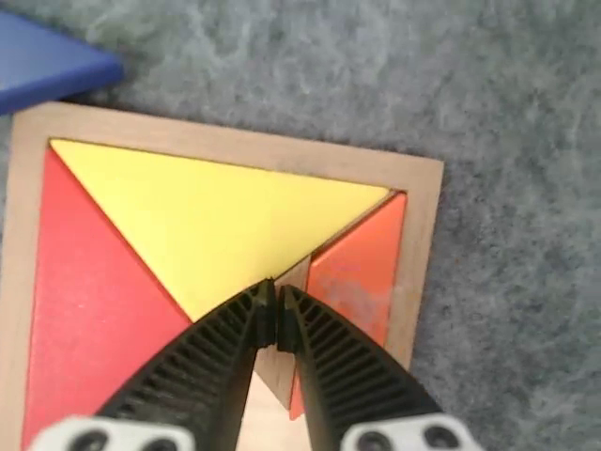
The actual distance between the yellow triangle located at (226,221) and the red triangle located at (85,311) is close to five centimetres.
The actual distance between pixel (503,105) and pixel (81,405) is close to sixteen centimetres.
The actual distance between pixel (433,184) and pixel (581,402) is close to nine centimetres.
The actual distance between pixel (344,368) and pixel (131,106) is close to nine centimetres.
